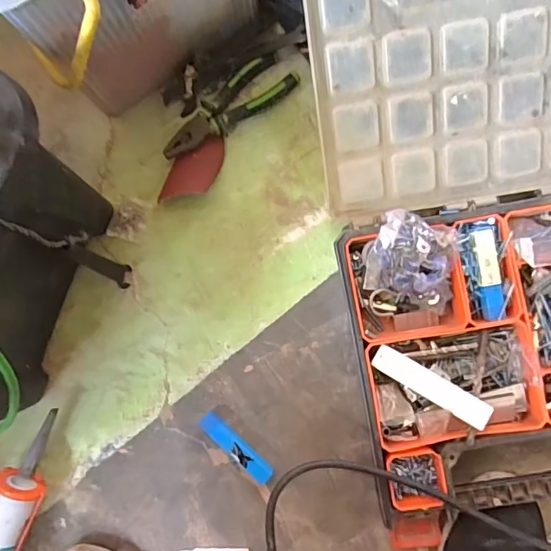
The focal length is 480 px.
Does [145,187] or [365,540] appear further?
[145,187]

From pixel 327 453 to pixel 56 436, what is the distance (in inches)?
12.09

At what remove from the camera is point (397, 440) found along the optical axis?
0.485m

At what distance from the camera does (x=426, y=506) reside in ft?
1.552

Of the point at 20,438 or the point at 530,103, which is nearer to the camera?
the point at 530,103

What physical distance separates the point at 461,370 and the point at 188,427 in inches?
11.90

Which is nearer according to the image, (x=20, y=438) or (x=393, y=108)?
(x=393, y=108)

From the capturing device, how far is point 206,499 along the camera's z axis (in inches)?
21.22

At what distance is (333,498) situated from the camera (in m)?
0.530

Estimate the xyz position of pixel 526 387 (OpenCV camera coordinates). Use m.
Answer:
(0.253, 0.113, 0.488)

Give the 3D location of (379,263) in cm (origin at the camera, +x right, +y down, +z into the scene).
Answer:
(10.6, -1.2, 49.2)

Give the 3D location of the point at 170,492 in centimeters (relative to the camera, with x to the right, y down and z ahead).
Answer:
(-11.7, 24.2, 53.9)

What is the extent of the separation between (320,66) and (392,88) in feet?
0.241

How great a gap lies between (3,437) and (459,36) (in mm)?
653

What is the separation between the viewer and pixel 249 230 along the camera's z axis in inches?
22.00

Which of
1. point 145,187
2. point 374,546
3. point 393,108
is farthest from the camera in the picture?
point 145,187

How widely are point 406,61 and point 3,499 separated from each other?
597 mm

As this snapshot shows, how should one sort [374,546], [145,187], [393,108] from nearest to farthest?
[393,108], [374,546], [145,187]

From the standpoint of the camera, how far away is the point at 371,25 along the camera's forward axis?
0.447 meters

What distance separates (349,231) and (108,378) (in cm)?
31.9

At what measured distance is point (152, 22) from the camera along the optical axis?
0.470 meters

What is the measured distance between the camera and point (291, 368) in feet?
1.783

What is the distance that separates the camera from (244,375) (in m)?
0.547
